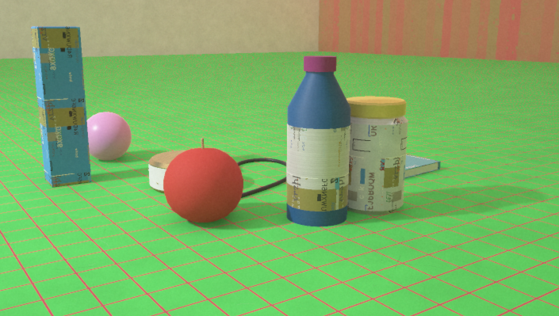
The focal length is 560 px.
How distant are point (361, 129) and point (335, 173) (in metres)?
0.054

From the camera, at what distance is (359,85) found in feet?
6.127

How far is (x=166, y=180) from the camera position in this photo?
512mm

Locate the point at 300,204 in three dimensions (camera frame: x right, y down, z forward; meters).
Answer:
(0.020, 0.044, 0.523)

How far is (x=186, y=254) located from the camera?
1.491 ft

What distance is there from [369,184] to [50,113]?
363mm

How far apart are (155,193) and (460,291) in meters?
0.355

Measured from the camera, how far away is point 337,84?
1.689 feet

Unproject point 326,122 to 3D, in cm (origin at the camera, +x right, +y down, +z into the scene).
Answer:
(4.2, -3.2, 50.1)

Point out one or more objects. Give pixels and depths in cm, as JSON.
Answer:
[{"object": "bottle", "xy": [318, 147], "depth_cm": 50.5}, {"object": "jar", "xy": [377, 154], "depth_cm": 53.7}, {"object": "ball", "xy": [108, 135], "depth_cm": 74.7}, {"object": "box", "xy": [61, 104], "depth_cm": 63.3}]

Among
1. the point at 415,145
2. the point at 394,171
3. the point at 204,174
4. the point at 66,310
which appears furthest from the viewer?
the point at 415,145

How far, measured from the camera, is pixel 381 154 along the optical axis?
537mm

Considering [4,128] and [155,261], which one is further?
[4,128]

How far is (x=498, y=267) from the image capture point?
43.5cm

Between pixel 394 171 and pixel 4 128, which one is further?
pixel 4 128

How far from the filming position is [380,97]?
1.881ft

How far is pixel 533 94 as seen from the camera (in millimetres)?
1629

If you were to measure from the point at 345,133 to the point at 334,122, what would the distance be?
0.060 ft
